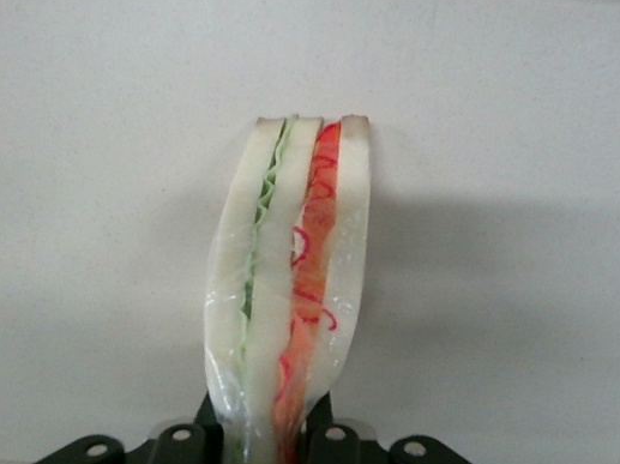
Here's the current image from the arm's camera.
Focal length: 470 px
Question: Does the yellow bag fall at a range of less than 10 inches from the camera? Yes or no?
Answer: not in view

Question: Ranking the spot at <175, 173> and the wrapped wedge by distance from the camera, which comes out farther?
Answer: the spot at <175, 173>

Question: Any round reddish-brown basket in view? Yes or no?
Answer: no

